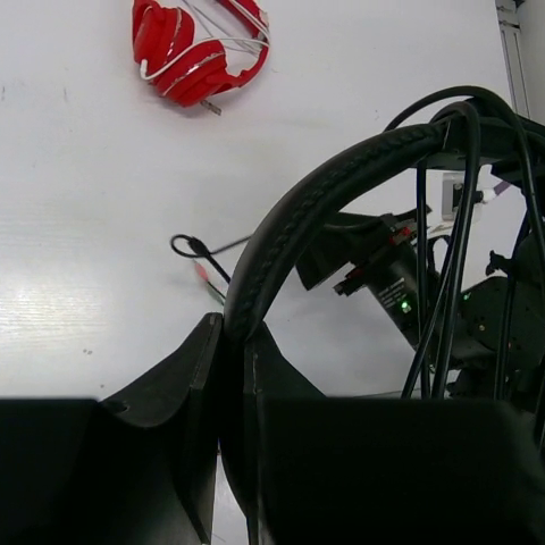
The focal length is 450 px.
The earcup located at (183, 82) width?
The width across the earcup located at (183, 82) works out to 5.0 cm.
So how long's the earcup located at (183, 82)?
Tip to tip, the earcup located at (183, 82) measures about 8.0 cm.
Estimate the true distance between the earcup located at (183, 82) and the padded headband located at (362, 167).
The earcup located at (183, 82) and the padded headband located at (362, 167) are 43.6 cm apart.
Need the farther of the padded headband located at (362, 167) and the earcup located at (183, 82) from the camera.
Seen from the camera, of the padded headband located at (362, 167) and the earcup located at (183, 82) the further one is the earcup.
